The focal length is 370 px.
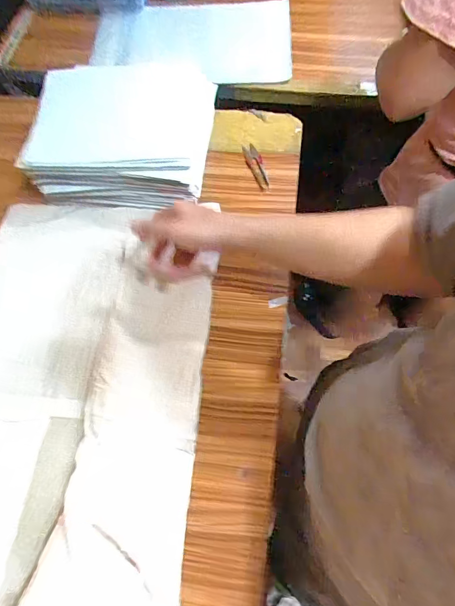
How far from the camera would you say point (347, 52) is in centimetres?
74.6

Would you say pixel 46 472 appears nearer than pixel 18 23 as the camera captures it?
Yes

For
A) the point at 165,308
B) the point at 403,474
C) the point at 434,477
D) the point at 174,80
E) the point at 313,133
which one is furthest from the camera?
the point at 313,133

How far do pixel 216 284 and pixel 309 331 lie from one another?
0.870m

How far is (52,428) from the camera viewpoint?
506 millimetres

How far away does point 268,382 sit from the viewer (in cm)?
51.9

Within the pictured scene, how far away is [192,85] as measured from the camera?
625 millimetres

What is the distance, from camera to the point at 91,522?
42.3 centimetres

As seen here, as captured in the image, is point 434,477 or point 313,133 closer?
point 434,477

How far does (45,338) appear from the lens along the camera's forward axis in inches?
21.74

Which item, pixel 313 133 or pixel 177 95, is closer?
pixel 177 95

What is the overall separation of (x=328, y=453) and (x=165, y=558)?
0.772 feet

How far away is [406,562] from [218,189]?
561mm

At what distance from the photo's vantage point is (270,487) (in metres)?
0.472

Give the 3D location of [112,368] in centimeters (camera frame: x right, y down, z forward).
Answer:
(-15.6, 9.0, 50.9)

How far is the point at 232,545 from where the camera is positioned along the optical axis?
1.474 feet

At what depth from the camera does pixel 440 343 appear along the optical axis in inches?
10.66

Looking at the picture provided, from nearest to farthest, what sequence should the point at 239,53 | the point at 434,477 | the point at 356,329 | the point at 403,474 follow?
the point at 434,477
the point at 403,474
the point at 239,53
the point at 356,329

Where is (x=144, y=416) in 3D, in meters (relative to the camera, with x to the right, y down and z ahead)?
(-0.107, 0.147, 0.484)

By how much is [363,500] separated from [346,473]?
39 mm

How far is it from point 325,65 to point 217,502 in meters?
0.792

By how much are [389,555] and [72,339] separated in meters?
0.472

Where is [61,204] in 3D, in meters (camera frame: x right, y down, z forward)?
(-0.277, -0.165, 0.630)
